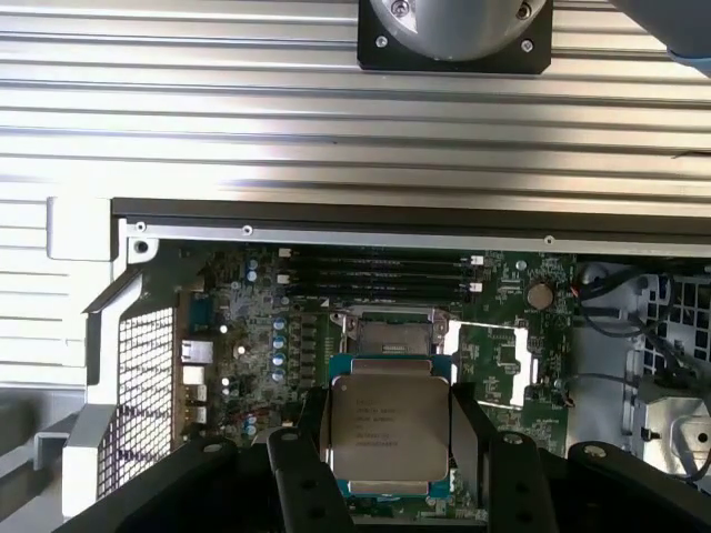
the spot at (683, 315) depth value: 12.5 inches
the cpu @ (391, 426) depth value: 6.2 inches
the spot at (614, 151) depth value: 14.4 inches
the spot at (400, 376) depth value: 6.2 inches
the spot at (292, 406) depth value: 13.9 inches
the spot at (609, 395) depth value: 14.6 inches
